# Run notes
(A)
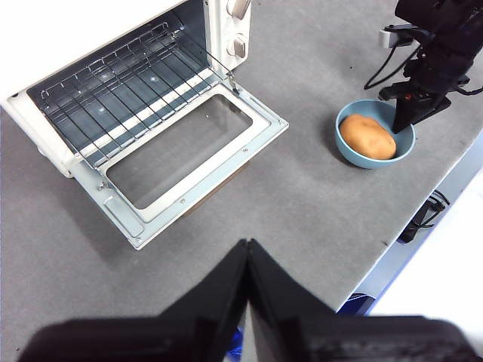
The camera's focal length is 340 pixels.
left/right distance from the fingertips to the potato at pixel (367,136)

Right: 7.1 inches

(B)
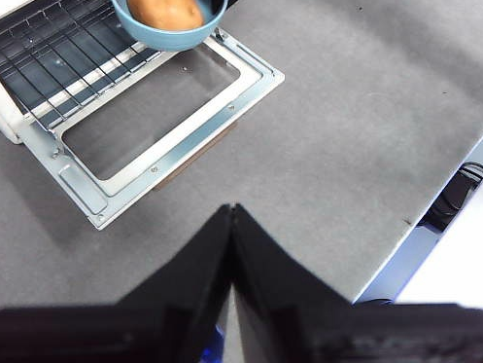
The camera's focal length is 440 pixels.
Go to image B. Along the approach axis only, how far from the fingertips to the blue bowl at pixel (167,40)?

14.8 inches

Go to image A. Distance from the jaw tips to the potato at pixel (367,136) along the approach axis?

16.0 inches

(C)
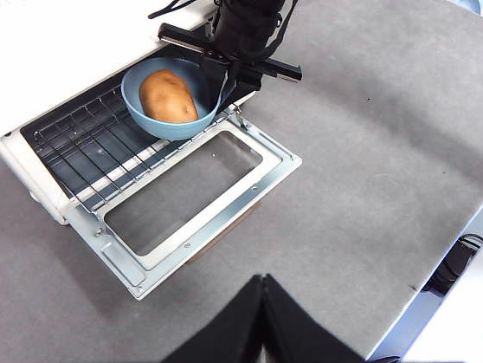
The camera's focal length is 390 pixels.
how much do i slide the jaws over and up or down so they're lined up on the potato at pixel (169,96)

Left: 4.6 inches, up: 1.1 inches

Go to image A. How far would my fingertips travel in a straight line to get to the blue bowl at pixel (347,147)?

16.9 inches

